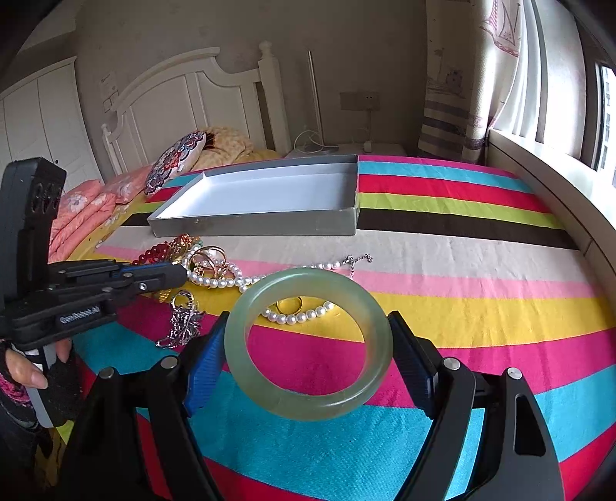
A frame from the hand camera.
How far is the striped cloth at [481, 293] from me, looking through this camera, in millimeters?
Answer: About 161 millimeters
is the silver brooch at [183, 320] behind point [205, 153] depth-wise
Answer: No
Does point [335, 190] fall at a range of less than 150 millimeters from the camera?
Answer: No
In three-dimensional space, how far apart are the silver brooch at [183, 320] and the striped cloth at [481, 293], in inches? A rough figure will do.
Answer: About 10 inches
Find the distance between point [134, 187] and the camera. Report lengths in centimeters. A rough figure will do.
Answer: About 106 centimeters
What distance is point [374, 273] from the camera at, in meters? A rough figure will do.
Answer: About 0.20 meters
